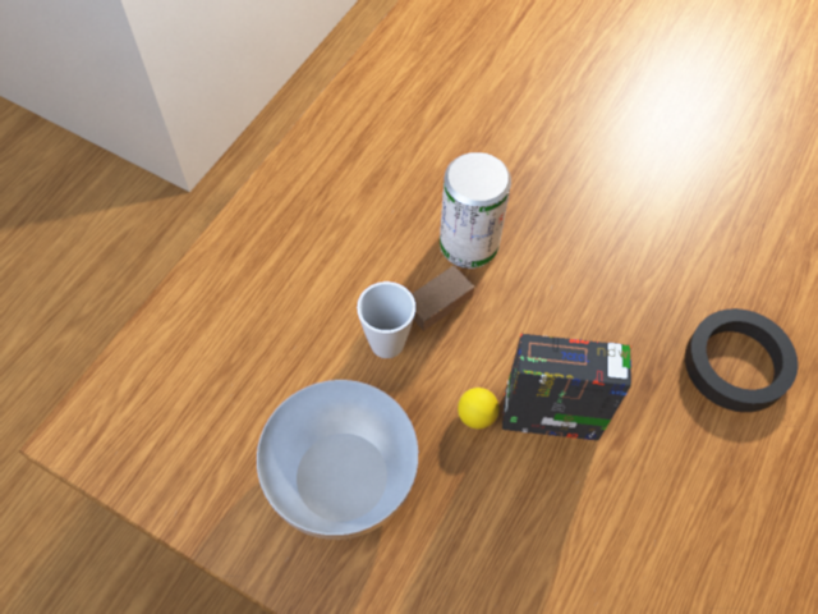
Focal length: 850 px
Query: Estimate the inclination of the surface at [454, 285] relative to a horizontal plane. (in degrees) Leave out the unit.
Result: 0
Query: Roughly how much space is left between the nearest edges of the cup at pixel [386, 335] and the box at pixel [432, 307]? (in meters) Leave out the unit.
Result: 0.018
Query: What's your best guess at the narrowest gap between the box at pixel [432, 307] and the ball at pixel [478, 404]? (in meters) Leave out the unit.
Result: 0.087
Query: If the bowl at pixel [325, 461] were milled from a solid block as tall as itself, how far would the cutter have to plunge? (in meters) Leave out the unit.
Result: 0.063
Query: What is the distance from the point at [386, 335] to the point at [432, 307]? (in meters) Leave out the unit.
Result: 0.088
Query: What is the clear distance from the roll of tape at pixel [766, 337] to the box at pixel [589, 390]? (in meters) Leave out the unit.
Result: 0.100
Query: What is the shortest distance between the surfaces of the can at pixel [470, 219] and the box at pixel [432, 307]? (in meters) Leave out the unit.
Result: 0.011
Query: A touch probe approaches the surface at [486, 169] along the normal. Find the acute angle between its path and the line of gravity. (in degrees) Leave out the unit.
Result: 0
